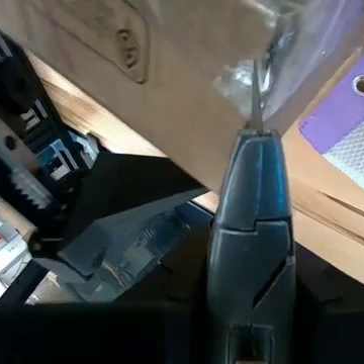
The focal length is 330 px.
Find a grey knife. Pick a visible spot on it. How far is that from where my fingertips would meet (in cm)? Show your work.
Where the fingertips would meet: pixel (236, 237), depth ≈ 10.9 cm
Grey knife: pixel (255, 192), depth ≈ 6.5 cm
Ahead = object depth - fingertip depth = 6.5 - 10.9 = -4.4 cm
Right of the fingertips ≈ -0.1 cm
Down from the fingertips ≈ -1.6 cm
Distance = √(ahead² + right² + down²) = √((-4.4)² + (-0.1)² + (-1.6)²) = 4.7 cm
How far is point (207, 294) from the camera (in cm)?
6.9
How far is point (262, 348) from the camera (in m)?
0.068
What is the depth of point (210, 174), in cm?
11.9
